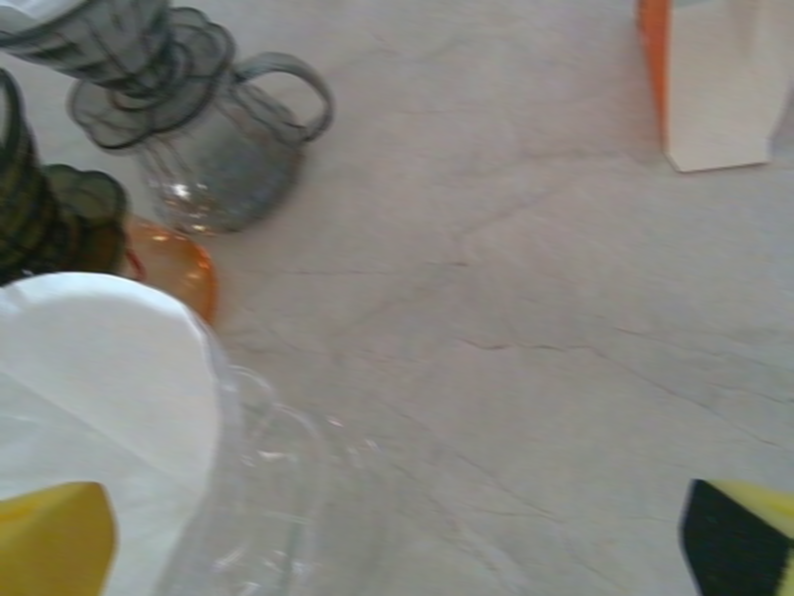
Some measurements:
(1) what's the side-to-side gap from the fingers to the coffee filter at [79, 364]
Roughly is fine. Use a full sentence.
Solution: To be in line with the coffee filter at [79, 364], the fingertips should slide 3in to the left.
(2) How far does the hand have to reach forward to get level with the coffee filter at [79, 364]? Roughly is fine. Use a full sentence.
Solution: The along-axis distance from the fingertips to the coffee filter at [79, 364] works out to 3in.
